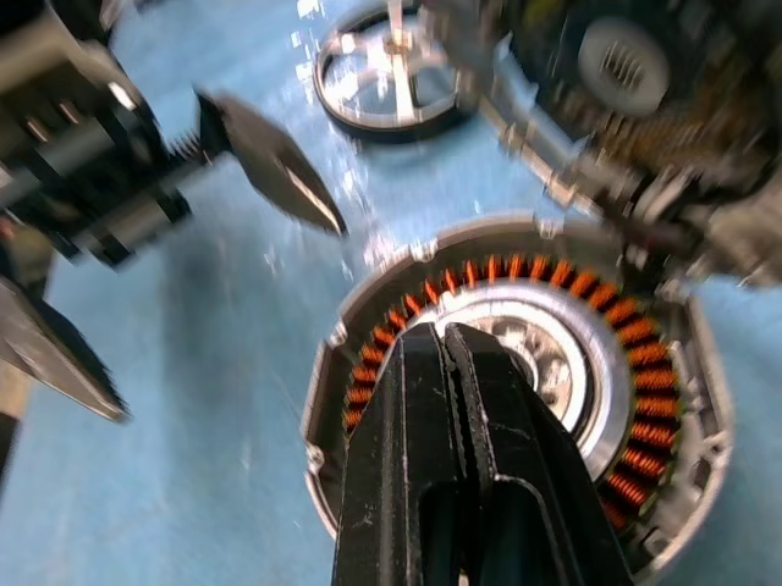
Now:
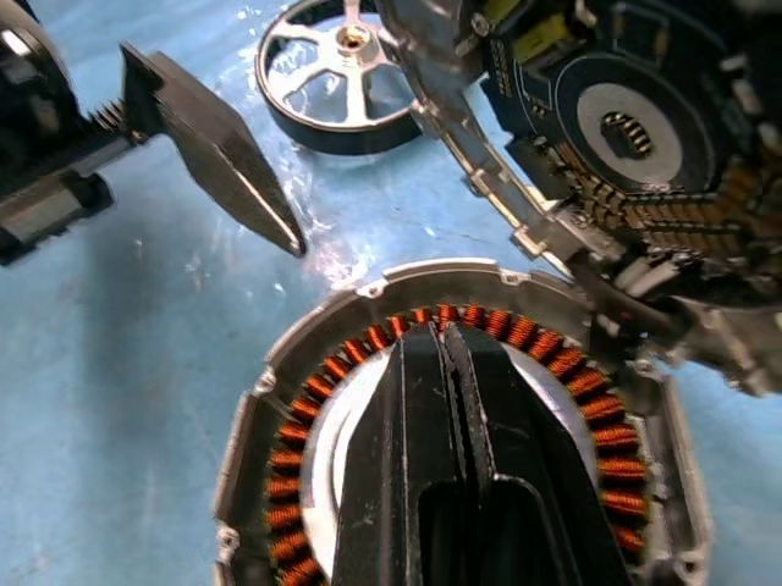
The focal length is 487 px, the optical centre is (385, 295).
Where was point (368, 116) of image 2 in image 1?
[416, 114]
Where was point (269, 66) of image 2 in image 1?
[325, 81]
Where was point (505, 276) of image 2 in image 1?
[542, 232]
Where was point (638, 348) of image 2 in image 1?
[663, 274]
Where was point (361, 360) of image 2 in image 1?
[417, 311]
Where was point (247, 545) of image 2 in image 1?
[330, 464]
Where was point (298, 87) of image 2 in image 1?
[352, 96]
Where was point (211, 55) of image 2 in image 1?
[275, 79]
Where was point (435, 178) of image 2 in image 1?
[480, 160]
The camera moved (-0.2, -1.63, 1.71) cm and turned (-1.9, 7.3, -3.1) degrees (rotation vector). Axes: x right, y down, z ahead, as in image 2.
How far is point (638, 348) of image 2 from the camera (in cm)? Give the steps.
Match in image 1: (663, 274)
Lens distortion: small
Without the rotation = (663, 274) rotated by (1.9, -7.3, 3.1) degrees = (587, 272)
Parallax in y = 272 − 348 = -76 px
Pixels from centre = 272 − 295 = -23 px
Depth = (focal length × move down − pixels from centre × move ahead) ÷ parallax = (487 × (-1.63) − (-23) × 1.71) ÷ (-76) = (-793.81 − (-39.33)) ÷ (-76) = -754.48 ÷ (-76) = 9.9 cm
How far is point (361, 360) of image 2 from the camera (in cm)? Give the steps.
Match in image 1: (417, 311)
Lens distortion: small
Without the rotation = (417, 311) rotated by (1.9, -7.3, 3.1) degrees = (354, 295)
Parallax in y = 295 − 360 = -65 px
Pixels from centre = 295 − 295 = 0 px
Depth = (focal length × move down − pixels from centre × move ahead) ÷ parallax = (487 × (-1.63) − 0 × 1.71) ÷ (-65) = (-793.81 − 0) ÷ (-65) = -793.81 ÷ (-65) = 12.2 cm
